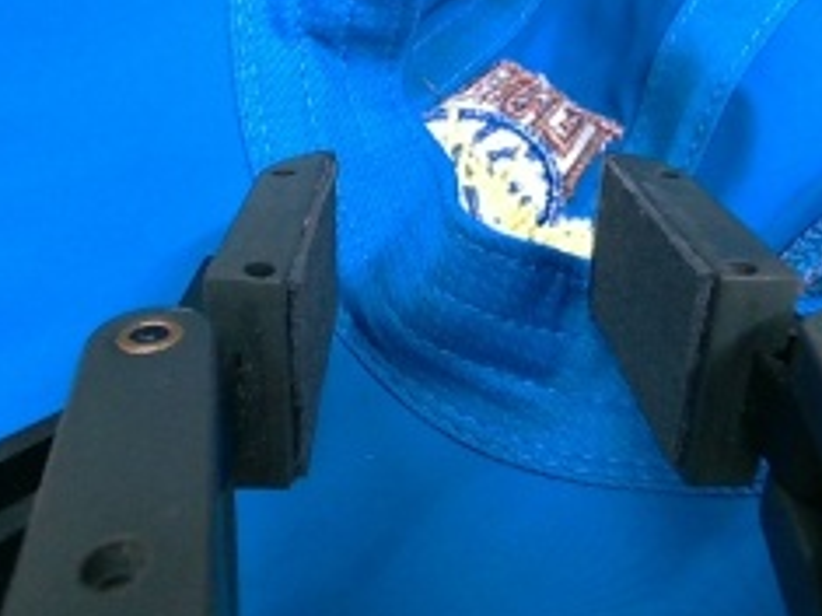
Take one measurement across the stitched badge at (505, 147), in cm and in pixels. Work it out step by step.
Actual size: about 2.7 cm
Opposite edges: (427, 124), (581, 170)
Size in the image = sqrt((581 - 427)^2 + (170 - 124)^2) = 161 px
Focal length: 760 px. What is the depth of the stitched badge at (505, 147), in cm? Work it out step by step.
Distance = focal length * actual size / size in the image = 760 * 2.7 / 161 = 12.7 cm
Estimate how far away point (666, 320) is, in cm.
8.2
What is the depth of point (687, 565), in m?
0.100
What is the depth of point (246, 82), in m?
0.123
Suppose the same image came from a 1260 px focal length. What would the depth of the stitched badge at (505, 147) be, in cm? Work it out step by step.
Distance = focal length * actual size / size in the image = 1260 * 2.7 / 161 = 21.1 cm
